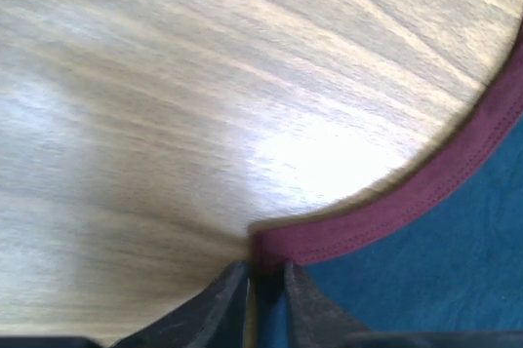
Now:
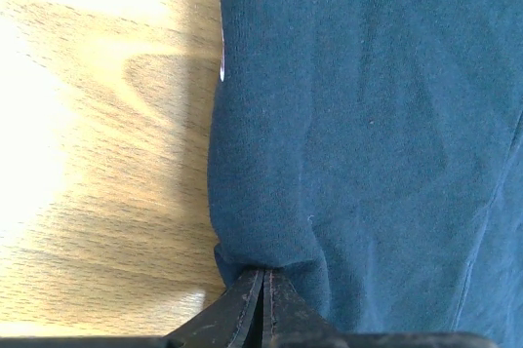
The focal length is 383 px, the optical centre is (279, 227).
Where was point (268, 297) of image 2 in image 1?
on the gripper
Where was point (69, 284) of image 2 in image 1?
out of view
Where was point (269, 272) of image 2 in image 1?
on the gripper
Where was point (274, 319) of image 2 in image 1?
on the gripper
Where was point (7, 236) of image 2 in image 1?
out of view
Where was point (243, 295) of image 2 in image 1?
on the gripper
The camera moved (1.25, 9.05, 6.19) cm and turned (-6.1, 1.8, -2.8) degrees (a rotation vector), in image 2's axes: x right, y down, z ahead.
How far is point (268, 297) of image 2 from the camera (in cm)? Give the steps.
Match in image 1: it moves with the camera, so can't triangulate
Estimated depth ~ 10.3 cm
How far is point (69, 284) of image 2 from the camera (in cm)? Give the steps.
Match in image 1: out of view, so can't triangulate
Estimated depth ~ 12.8 cm
